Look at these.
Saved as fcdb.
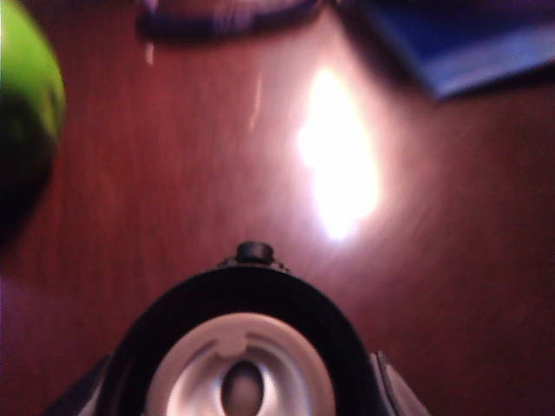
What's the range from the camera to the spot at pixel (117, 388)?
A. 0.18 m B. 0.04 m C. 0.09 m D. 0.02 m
C

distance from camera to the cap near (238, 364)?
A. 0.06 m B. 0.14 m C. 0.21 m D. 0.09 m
D

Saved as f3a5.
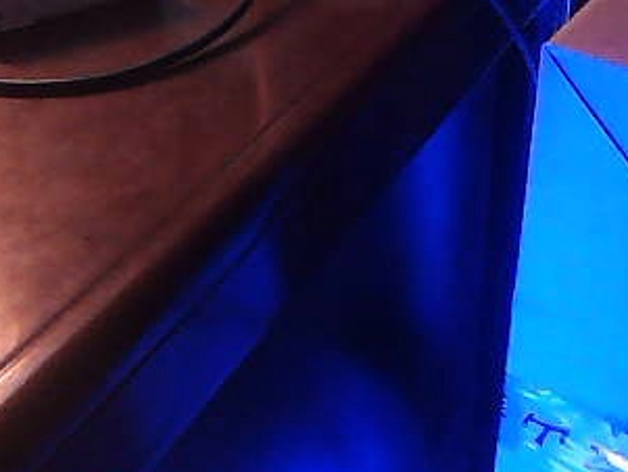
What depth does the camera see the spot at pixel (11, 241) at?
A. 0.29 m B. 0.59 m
A

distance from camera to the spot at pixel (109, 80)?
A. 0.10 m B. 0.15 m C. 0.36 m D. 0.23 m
C

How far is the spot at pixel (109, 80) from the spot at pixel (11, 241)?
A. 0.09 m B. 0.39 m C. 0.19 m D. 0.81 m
A

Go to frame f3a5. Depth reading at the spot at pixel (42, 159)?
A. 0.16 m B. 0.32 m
B

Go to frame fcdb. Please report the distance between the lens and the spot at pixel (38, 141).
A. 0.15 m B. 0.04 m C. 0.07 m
A

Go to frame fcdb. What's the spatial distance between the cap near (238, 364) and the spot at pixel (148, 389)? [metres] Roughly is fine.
0.02 m

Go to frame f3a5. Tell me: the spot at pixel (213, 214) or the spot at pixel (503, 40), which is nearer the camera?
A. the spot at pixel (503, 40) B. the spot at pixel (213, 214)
B

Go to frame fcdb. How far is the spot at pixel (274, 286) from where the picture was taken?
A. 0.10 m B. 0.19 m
A

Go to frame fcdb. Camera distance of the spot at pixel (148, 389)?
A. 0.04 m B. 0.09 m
B

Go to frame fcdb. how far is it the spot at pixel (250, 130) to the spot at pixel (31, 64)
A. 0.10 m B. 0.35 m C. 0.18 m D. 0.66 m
A

